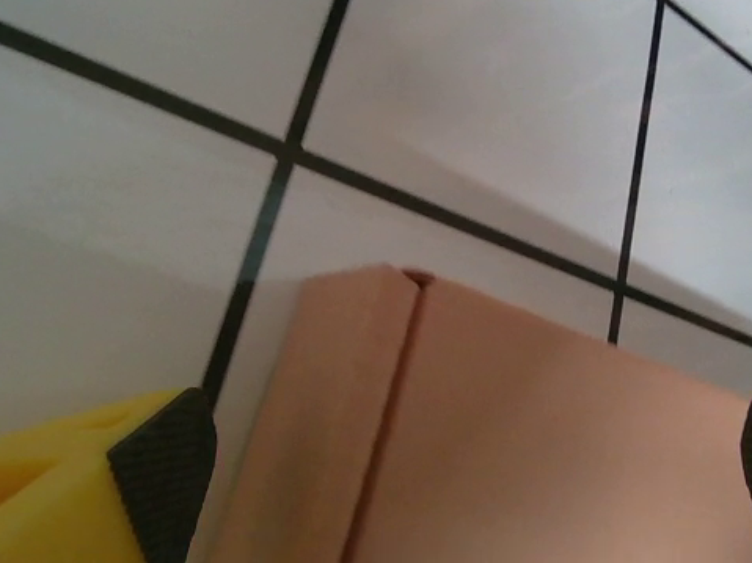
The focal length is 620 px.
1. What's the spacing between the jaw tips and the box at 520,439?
1.1 centimetres.
